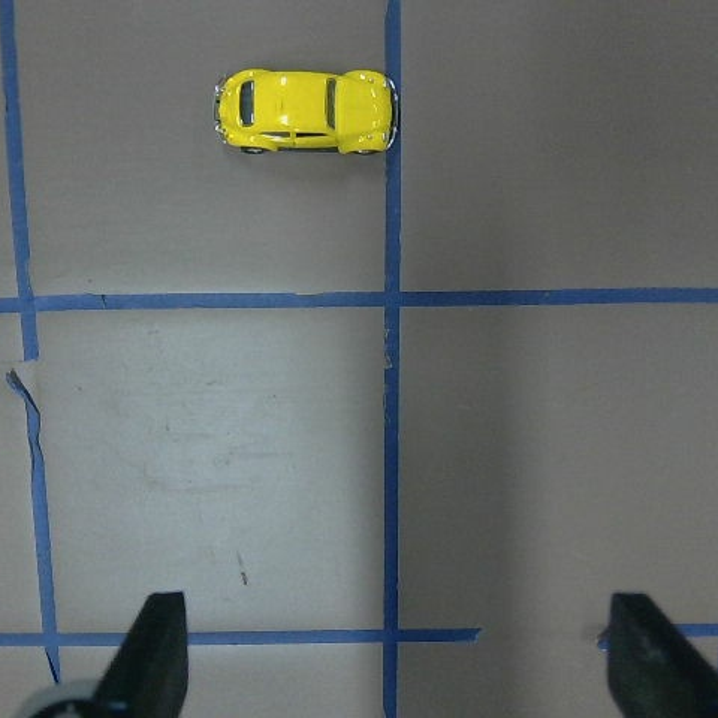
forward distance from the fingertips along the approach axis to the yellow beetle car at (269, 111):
27.2 cm.
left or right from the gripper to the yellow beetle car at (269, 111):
Left.
